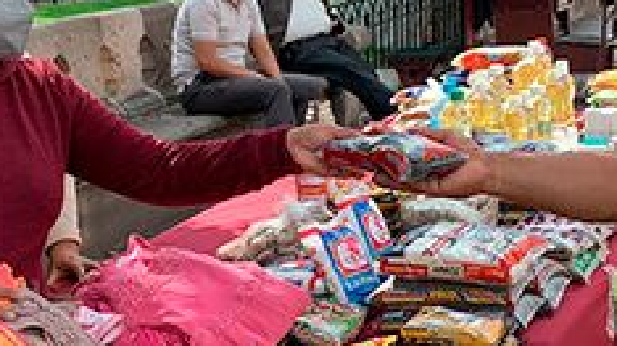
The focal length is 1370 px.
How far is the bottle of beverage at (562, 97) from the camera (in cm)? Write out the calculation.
Edge pixels: (561, 60), (562, 126)
Actual size ≈ 27.4 cm
Apparent size = √((562 - 561)² + (126 - 60)²) = 66 px
Depth = focal length · actual size / apparent size = 1370 · 27.4 / 66 = 568.8 cm
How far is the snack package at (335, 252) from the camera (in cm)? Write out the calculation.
Edge pixels: (322, 222), (365, 305)
Actual size ≈ 24.7 cm
Apparent size = √((365 - 322)² + (305 - 222)²) = 93 px
Depth = focal length · actual size / apparent size = 1370 · 24.7 / 93 = 363.9 cm
